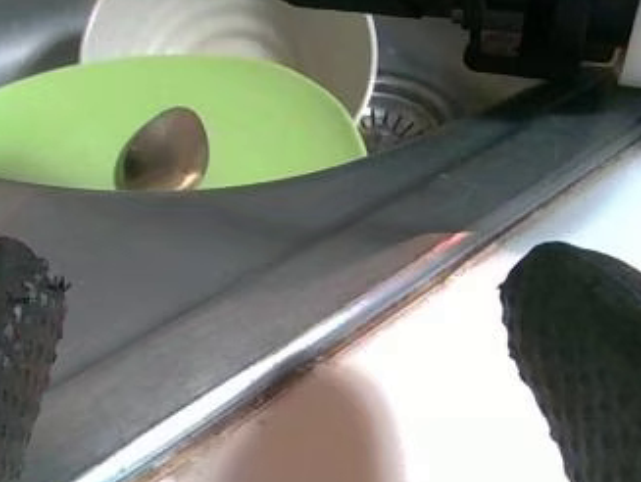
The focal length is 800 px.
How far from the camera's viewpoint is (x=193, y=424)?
126mm

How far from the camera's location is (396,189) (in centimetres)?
17.4

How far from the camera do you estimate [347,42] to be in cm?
42.7

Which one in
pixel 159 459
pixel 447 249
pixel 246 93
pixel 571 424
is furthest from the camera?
pixel 246 93

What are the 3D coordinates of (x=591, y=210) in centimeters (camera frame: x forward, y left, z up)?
(18.3, -5.9, 0.7)

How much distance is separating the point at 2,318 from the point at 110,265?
2.77 inches

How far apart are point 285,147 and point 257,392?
0.270 meters

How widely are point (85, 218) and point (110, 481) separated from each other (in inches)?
2.43

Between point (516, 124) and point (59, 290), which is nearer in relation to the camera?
point (59, 290)

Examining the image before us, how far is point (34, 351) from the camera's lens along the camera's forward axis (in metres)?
0.087

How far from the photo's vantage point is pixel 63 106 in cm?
40.1

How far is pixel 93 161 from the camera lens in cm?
38.2

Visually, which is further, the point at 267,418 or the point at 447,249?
the point at 447,249

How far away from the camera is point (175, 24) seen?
45.2cm

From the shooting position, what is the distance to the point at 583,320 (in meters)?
0.090

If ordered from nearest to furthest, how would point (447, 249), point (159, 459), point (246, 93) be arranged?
1. point (159, 459)
2. point (447, 249)
3. point (246, 93)

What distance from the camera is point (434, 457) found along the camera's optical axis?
0.134m

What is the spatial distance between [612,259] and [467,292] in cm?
6.6

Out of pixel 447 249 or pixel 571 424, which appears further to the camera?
pixel 447 249

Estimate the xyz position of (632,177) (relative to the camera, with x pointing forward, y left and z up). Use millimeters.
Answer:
(193, -71, 15)

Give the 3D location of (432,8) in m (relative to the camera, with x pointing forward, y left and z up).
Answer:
(0.188, -0.025, 0.054)

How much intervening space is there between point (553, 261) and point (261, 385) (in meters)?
0.057

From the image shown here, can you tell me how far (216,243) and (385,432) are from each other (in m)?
0.050
